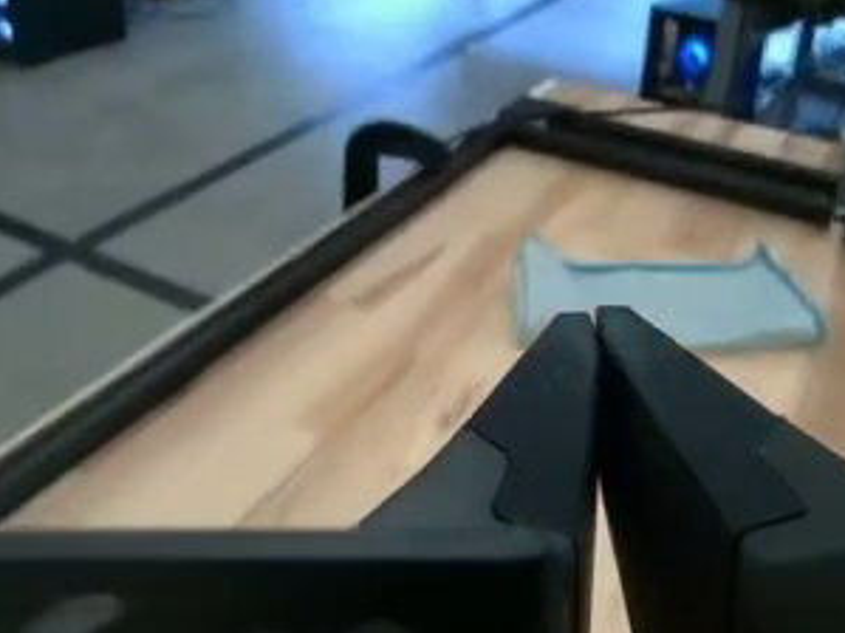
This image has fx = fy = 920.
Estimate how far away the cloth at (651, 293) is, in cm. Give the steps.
Physical size ≈ 20.5 cm
Edges: (515, 289), (808, 299)
Apparent size = √((808 − 515)² + (299 − 289)²) = 293 px
Distance from the camera = focal length × physical size ÷ apparent size = 920 × 20.5 ÷ 293 = 64.4 cm
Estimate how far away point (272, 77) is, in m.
3.14
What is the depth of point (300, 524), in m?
0.45
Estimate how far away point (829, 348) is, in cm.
61.5
